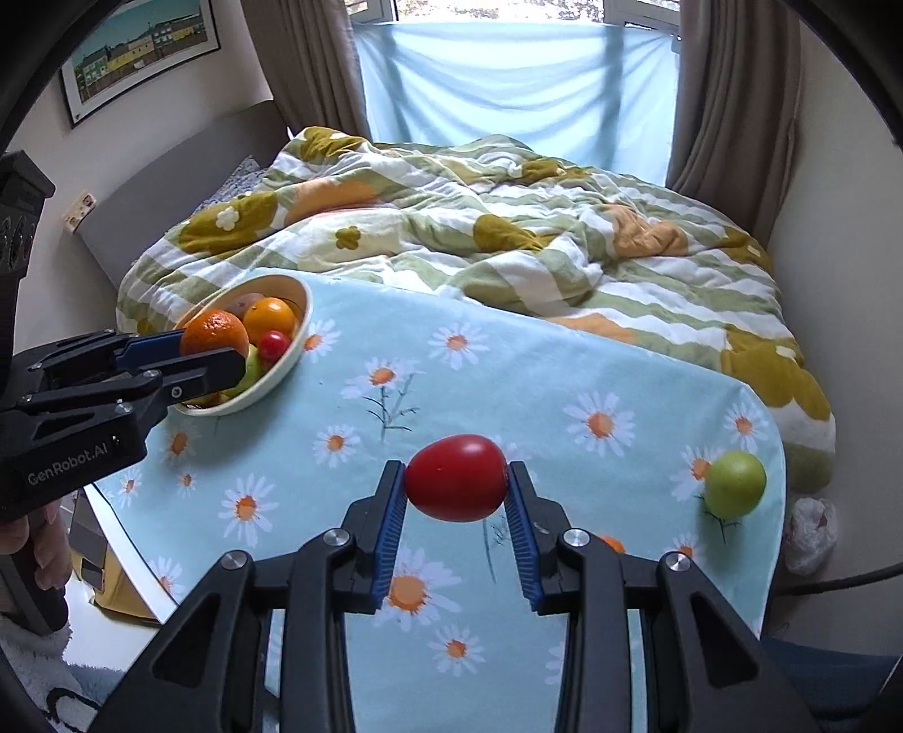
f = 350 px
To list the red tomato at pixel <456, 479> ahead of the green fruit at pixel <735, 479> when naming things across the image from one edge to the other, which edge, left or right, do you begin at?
left
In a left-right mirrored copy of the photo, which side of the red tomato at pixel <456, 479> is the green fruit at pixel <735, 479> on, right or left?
left
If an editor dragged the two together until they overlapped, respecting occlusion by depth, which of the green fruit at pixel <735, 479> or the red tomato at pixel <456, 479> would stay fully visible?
the red tomato
